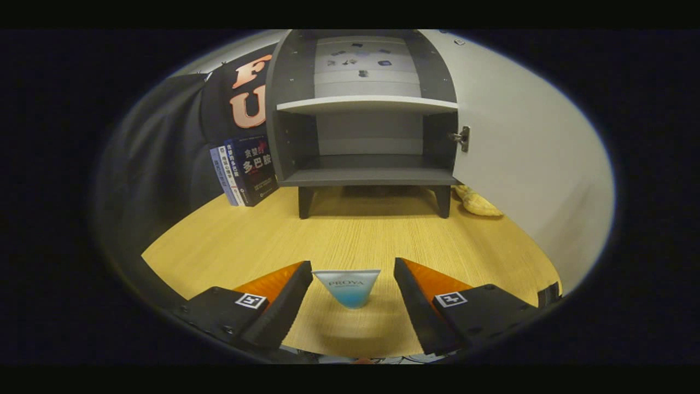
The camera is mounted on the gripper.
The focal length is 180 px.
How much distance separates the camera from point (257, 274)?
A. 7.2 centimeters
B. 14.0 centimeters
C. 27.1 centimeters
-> C
